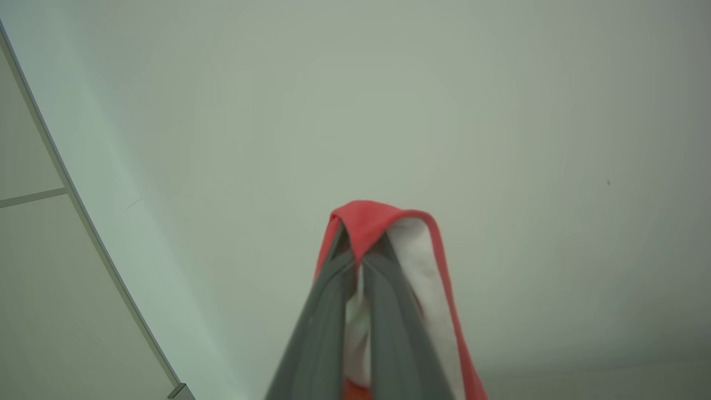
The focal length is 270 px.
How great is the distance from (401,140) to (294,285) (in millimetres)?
415

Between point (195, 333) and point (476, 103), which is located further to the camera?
point (195, 333)

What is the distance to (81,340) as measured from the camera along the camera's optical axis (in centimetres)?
50.3

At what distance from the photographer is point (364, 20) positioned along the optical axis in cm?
47.2

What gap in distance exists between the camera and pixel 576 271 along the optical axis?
1.544 ft

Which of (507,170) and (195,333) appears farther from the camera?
(195,333)

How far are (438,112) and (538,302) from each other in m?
0.402

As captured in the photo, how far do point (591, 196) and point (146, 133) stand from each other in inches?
37.37

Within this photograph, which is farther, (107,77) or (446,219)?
(107,77)

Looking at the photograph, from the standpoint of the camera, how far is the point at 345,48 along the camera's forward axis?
49.1 cm

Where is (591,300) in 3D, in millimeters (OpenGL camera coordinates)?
(423, -160, -473)

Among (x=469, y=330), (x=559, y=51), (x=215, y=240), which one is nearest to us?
(x=559, y=51)

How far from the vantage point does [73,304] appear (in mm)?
519

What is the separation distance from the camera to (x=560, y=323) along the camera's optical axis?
49.8 centimetres

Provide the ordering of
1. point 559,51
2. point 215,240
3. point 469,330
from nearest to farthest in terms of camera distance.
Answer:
point 559,51 < point 469,330 < point 215,240

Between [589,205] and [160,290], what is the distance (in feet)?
3.204

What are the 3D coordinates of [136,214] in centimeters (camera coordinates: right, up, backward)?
(-55.0, -0.5, -65.8)

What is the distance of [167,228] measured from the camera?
68.9 cm

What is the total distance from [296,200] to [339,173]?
0.379 feet

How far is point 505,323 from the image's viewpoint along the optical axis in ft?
1.737

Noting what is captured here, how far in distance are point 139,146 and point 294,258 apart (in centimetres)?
48.0

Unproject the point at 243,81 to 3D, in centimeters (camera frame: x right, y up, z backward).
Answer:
(-23.8, 27.2, -55.8)

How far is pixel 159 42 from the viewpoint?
22.58 inches
